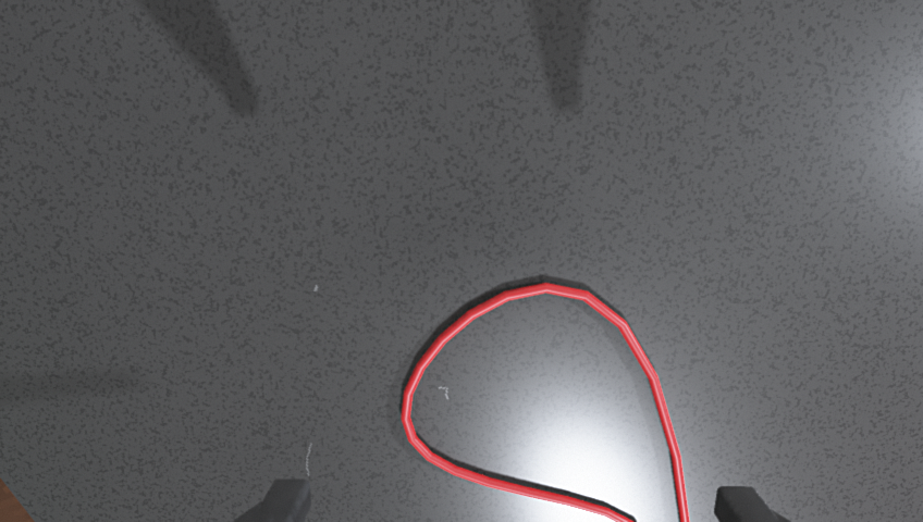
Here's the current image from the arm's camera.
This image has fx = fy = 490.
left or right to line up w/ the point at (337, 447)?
left
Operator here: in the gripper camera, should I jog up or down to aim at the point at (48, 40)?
up
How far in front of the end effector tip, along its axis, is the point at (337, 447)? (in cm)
approx. 8.1 cm
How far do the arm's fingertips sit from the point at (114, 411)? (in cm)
approx. 17.4 cm
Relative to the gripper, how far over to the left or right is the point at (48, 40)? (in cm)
14.6 cm to the left
